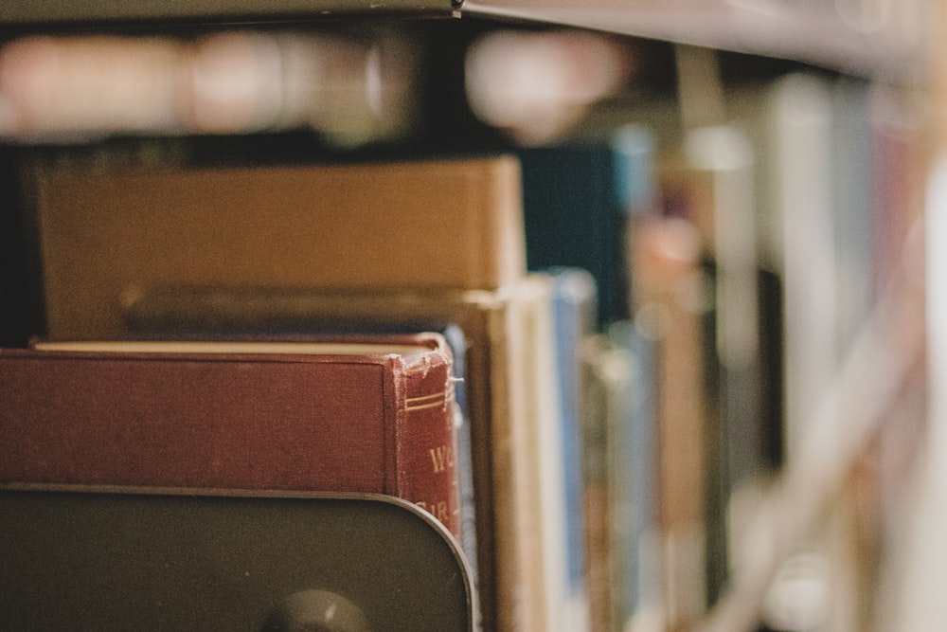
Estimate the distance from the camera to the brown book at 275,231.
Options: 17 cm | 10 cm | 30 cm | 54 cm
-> 54 cm
